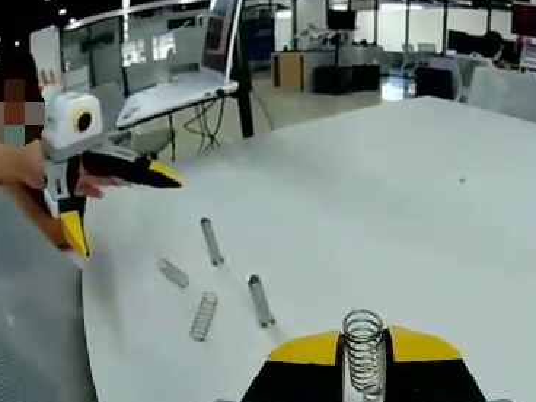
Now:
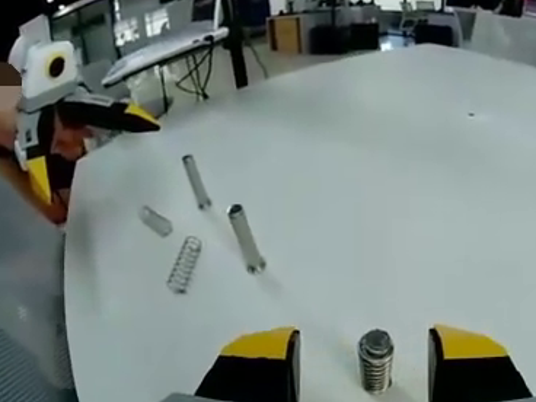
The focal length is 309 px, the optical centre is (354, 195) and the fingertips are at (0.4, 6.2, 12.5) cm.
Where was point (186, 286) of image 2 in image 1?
[205, 336]
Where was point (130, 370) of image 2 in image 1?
out of view
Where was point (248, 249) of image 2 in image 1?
[261, 309]
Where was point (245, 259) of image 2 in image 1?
[257, 316]
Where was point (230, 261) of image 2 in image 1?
[244, 316]
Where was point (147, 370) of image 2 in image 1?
out of view
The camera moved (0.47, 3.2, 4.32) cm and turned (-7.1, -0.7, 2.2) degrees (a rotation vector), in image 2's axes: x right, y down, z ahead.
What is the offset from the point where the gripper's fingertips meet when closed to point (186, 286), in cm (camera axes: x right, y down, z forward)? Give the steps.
In image 1: (205, 336)
Lens distortion: significant, but it mostly cancels in the depth
Corrected for the turn = (205, 336) rotated by (7.1, 0.7, -2.2) degrees = (221, 297)
Disparity in x = 221 - 186 = 35 px
Pixels from centre = 221 - 354 = -133 px
Depth = (focal length · move right - pixels from centre · move ahead) / disparity = (309 · 0.47 - (-133) · 4.32) / 35 = (145.23 - (-574.56)) / 35 = 719.79 / 35 = 20.6 cm
Right of the camera ≈ -13.0 cm
Down from the camera ≈ 7.1 cm
Offset = (right, down, depth) - fingertips = (-13.0, 7.1, 20.6) - (0.4, 6.2, 12.5) = (-13.4, 0.9, 8.1) cm
Between the fingers? no
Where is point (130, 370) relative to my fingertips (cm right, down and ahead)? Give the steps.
In image 1: out of view, so can't triangulate
Depth by eye ≈ 14.7 cm
Right of the camera ≈ -15.7 cm
Down from the camera ≈ 12.3 cm
Offset = (right, down, depth) - fingertips = (-15.7, 12.3, 14.7) - (0.4, 6.2, 12.5) = (-16.1, 6.1, 2.2) cm
Between the fingers? no
